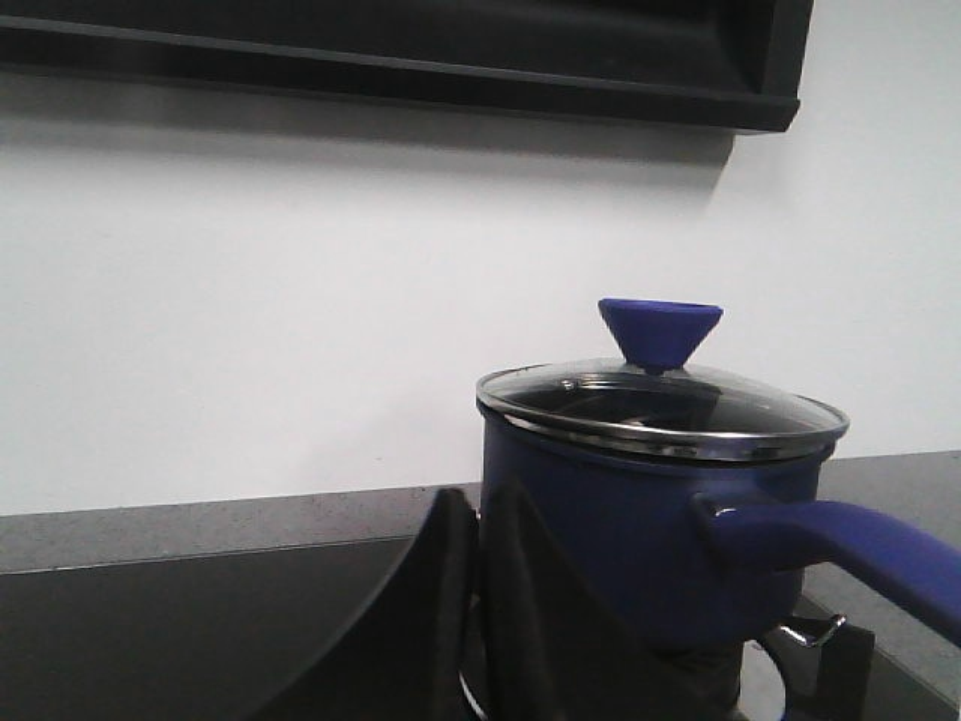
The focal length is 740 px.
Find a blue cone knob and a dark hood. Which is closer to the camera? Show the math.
Blue cone knob: pixel (658, 331), depth: about 34.4 cm
Dark hood: pixel (451, 62), depth: about 50.8 cm
Depths: 34.4 < 50.8
Closer to the camera: blue cone knob
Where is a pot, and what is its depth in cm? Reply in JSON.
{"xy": [631, 520], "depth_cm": 29.3}
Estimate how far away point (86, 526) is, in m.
0.520
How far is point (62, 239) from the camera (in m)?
0.508
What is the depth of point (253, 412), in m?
0.565
